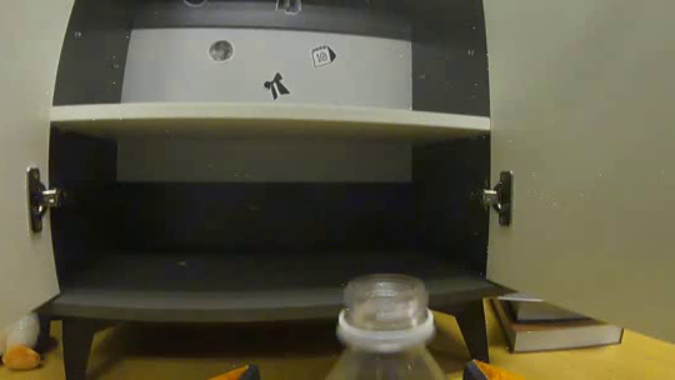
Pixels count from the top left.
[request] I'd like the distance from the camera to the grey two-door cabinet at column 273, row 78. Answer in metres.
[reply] 0.609 m
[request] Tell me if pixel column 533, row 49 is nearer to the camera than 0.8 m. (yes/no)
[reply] Yes
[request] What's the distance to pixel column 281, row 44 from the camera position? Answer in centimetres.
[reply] 61.1 cm
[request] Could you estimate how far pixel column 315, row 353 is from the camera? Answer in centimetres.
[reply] 47.3 cm
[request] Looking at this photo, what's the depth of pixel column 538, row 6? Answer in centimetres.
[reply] 31.2 cm
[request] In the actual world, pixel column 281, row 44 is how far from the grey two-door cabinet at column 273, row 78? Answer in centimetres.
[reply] 6.9 cm
